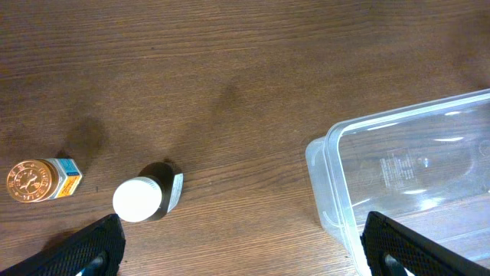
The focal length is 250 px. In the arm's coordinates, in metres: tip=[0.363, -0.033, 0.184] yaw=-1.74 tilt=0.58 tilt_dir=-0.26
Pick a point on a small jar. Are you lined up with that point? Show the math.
Small jar: at (43, 179)
Spot straight below the gripper: (233, 188)
Offset right in the picture ≈ -0.174 m
Offset up in the picture ≈ 0.010 m
Picture right, in the arm's axes = (cos(yaw), sin(yaw)) = (cos(-1.74), sin(-1.74)) = (-0.168, -0.986)
Picture up, in the arm's axes = (-sin(yaw), cos(yaw)) = (0.986, -0.168)
Move = offset right × picture right + offset up × picture up = -0.174 × (-0.168, -0.986) + 0.010 × (0.986, -0.168) = (0.039, 0.170) m
Target = tip + move = (0.363, -0.033) + (0.039, 0.170) = (0.402, 0.137) m
Length of the move = √(0.039² + 0.170²) = 0.174 m
Lined up (within 0.02 m)? 0.174 ≥ 0.02, so no
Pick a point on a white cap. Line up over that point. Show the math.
White cap: at (136, 199)
Spot straight below the gripper: (233, 188)
Offset right in the picture ≈ -0.070 m
Offset up in the picture ≈ 0.000 m
Picture right, in the arm's axes = (cos(yaw), sin(yaw)) = (cos(-1.74), sin(-1.74)) = (-0.168, -0.986)
Picture up, in the arm's axes = (-sin(yaw), cos(yaw)) = (0.986, -0.168)
Move = offset right × picture right + offset up × picture up = -0.070 × (-0.168, -0.986) + 0.000 × (0.986, -0.168) = (0.012, 0.069) m
Target = tip + move = (0.363, -0.033) + (0.012, 0.069) = (0.375, 0.036) m
Length of the move = √(0.012² + 0.069²) = 0.070 m
Lined up before moving (within 0.02 m)? 0.070 ≥ 0.02, so no
